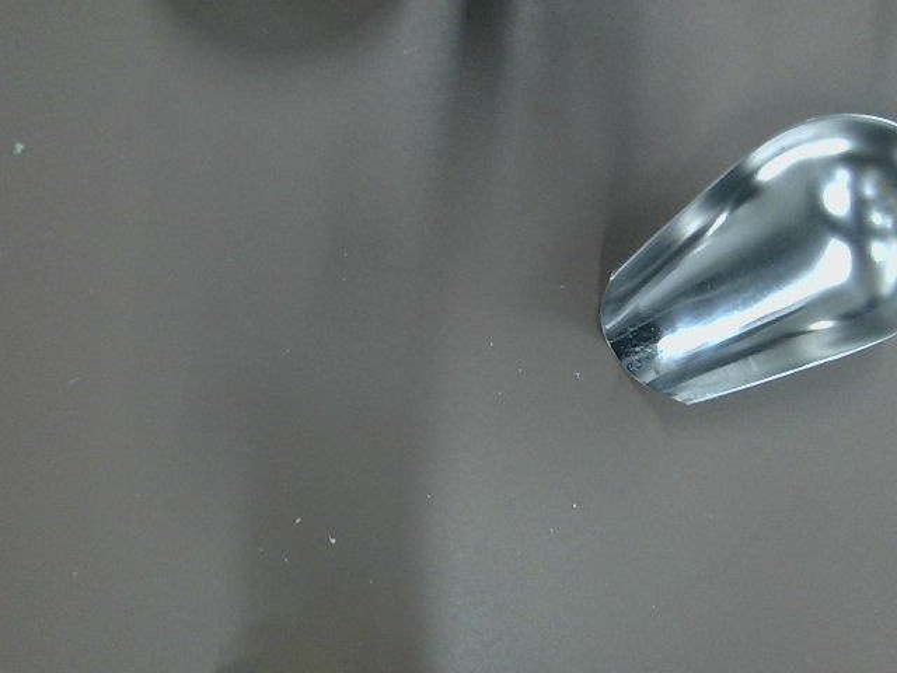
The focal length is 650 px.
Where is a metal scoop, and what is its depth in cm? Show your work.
Pixel: (767, 281)
Edge pixels: (730, 170), (797, 371)
Apparent size = sqrt((797 - 730)**2 + (371 - 170)**2) = 212 px
Physical size ~ 9.3 cm
Distance from the camera = focal length * physical size / apparent size = 650 * 9.3 / 212 = 28.5 cm
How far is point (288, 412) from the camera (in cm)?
31.4
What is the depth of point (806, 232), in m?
0.28
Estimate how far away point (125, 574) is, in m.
0.32
